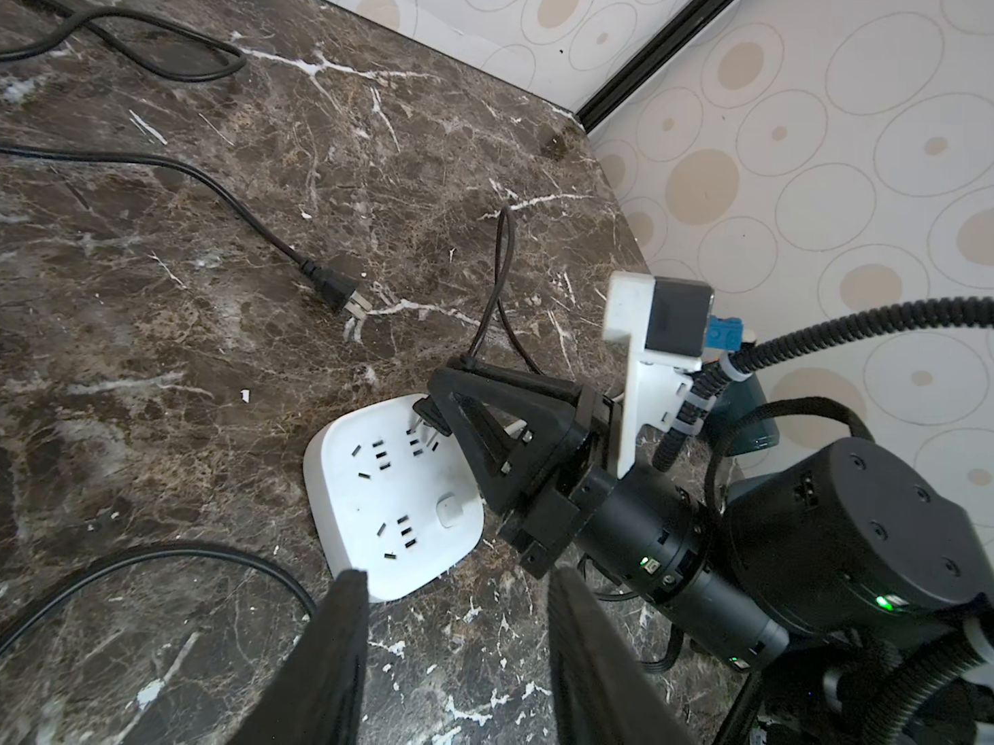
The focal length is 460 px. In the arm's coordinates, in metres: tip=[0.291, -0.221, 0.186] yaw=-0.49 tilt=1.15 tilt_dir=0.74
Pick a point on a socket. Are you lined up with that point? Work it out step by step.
Socket: pixel (420, 435)
Spot straight below the gripper: (228, 625)
Error right in the image ≈ 0.082 m
Error up in the image ≈ 0.096 m
Image right, in the arm's axes = (cos(yaw), sin(yaw)) = (cos(-0.49), sin(-0.49)) = (0.882, -0.471)
Image up, in the arm's axes = (-sin(yaw), cos(yaw)) = (0.471, 0.882)
Move = error right × image right + error up × image up = 0.082 × (0.882, -0.471) + 0.096 × (0.471, 0.882) = (0.118, 0.046) m
Goal = tip + move = (0.291, -0.221) + (0.118, 0.046) = (0.409, -0.175) m
Distance to move = √(0.118² + 0.046²) = 0.127 m
Lined up (within 0.02 m)? 0.127 ≥ 0.02, so no
